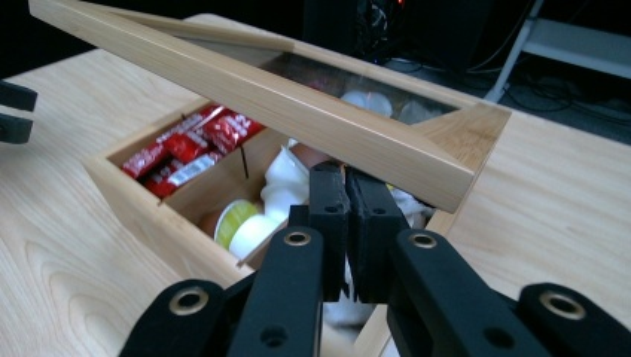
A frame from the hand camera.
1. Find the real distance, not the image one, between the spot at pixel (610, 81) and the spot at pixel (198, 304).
240.5 cm
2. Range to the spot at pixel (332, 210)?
7.9 cm
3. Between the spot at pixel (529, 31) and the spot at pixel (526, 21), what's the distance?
4.8 cm
